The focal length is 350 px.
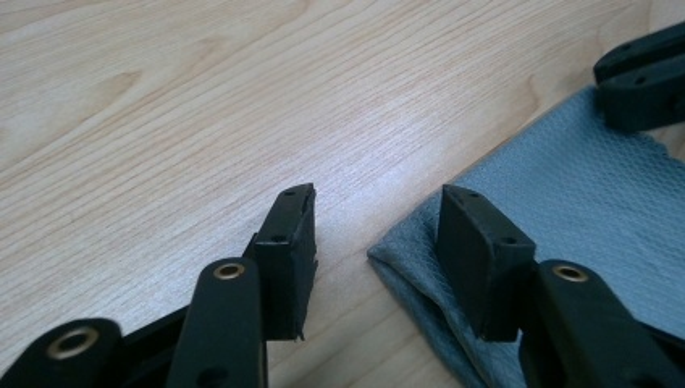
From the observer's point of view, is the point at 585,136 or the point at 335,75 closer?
the point at 585,136

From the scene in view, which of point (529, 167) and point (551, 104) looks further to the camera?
point (551, 104)

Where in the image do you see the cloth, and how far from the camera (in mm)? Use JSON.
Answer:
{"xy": [580, 201], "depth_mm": 108}

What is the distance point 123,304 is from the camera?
3.90 inches

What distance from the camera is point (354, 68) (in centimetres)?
14.8

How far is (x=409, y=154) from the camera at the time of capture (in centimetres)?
12.9

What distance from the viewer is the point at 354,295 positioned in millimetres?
105

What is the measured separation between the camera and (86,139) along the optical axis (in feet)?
0.40

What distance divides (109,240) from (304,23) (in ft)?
0.39

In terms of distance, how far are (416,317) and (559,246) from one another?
4.6 centimetres

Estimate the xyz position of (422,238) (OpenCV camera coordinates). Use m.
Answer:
(0.022, 0.012, 0.097)

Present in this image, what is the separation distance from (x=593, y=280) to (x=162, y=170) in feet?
0.41

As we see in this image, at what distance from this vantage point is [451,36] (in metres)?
0.16

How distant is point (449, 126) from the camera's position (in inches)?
5.38

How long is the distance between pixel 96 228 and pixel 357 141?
9.1 centimetres

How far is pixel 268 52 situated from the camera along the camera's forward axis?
0.488 feet

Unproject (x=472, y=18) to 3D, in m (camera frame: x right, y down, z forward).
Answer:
(0.063, -0.085, 0.168)

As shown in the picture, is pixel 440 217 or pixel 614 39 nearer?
pixel 440 217
